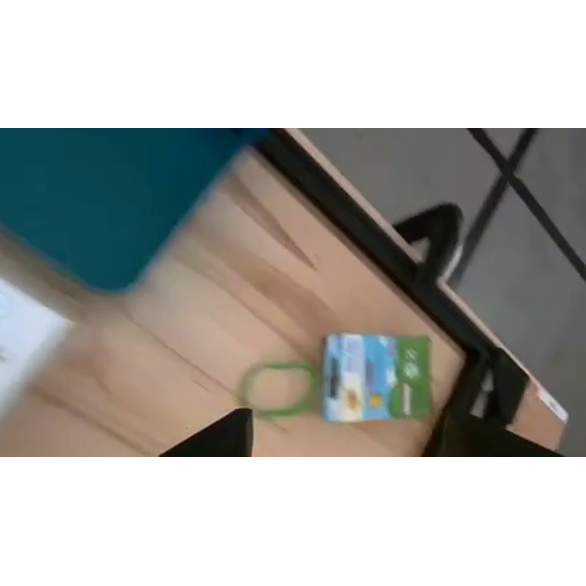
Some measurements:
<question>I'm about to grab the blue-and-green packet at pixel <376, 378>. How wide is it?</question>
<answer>about 7.5cm</answer>
